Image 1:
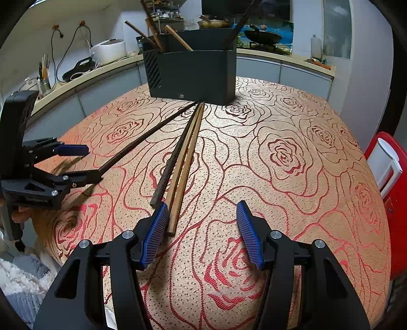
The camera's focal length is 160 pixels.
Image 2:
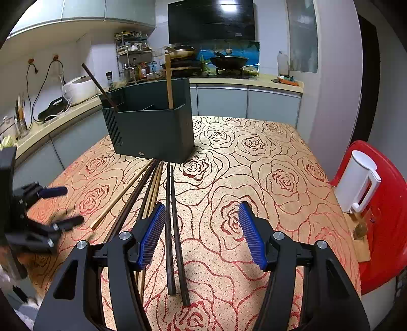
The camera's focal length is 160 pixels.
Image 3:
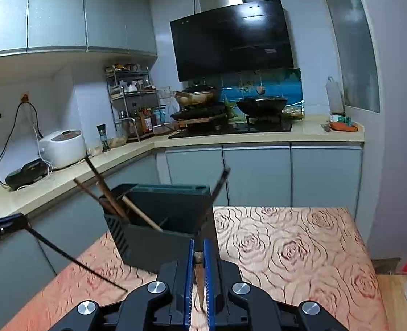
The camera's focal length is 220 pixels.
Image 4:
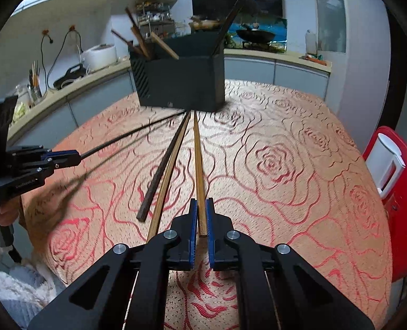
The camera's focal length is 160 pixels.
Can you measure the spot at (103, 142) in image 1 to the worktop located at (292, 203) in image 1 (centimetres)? about 28.4cm
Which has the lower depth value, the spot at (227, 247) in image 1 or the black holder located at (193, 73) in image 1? the spot at (227, 247) in image 1
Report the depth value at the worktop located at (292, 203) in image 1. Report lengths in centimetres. about 13.3cm
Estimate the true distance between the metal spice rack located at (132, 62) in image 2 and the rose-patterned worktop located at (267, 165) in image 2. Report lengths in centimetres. about 156.1cm
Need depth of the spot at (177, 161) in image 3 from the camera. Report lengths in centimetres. about 133.5cm
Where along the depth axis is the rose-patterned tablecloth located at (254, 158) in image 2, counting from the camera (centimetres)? about 32.3cm
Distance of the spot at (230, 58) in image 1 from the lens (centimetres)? about 23.9cm
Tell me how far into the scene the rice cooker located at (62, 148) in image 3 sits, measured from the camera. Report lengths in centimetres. about 106.6cm
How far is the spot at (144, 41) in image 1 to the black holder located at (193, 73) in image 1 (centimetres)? about 15.6cm
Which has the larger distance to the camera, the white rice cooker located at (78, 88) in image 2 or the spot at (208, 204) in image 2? the white rice cooker located at (78, 88) in image 2
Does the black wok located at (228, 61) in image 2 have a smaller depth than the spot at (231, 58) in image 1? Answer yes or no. no
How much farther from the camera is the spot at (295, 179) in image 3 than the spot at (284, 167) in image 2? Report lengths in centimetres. 79.9cm
